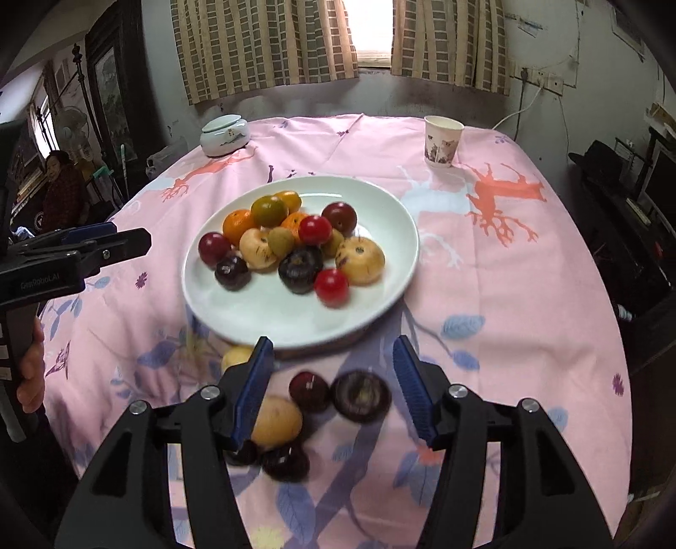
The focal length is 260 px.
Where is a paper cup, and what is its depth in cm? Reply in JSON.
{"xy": [442, 132], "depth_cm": 35.6}
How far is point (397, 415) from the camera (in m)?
0.17
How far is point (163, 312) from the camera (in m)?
0.26
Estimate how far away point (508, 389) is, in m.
0.16
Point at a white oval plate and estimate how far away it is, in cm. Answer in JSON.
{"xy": [264, 307], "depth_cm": 24.3}
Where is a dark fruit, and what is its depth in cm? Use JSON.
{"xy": [308, 390], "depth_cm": 17.1}
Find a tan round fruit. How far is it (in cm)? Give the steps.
Pixel: (360, 258)
Opposite edges: (344, 241), (376, 279)
Size in the image = √((376 − 344)² + (279 − 241)²) = 50 px
True size ≈ 4.6 cm
Depth = focal length × true size ÷ size in the image = 260 × 4.6 ÷ 50 = 23.9 cm
